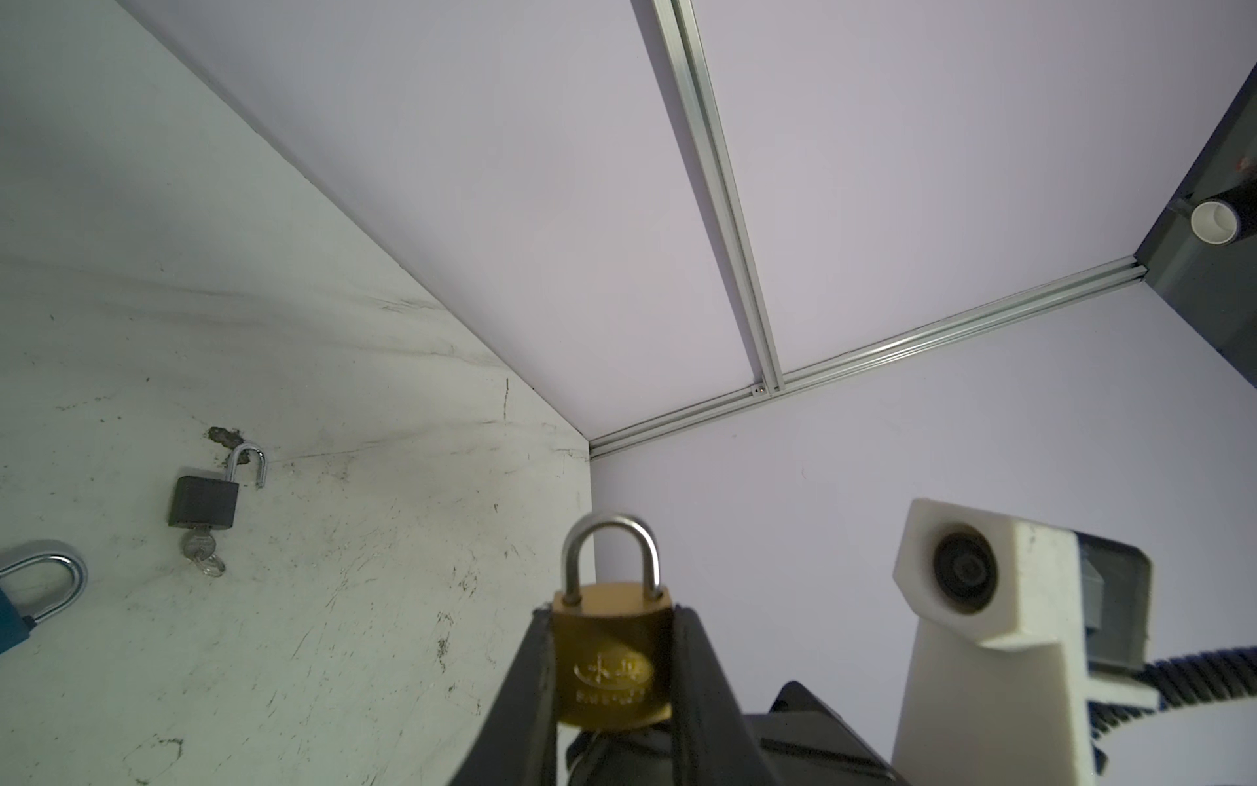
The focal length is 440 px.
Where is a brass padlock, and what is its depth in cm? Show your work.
Location: (609, 620)
Edge pixels: (552, 621), (672, 621)
Size in pixels = 672 − 552 = 120 px
Actual size ≈ 2.4 cm
Depth = focal length × actual size ÷ size in pixels = 440 × 2.4 ÷ 120 = 8.8 cm
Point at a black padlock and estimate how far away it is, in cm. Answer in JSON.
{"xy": [203, 505], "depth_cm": 28.3}
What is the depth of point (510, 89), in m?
0.430
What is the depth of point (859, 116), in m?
0.471
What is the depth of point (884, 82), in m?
0.447
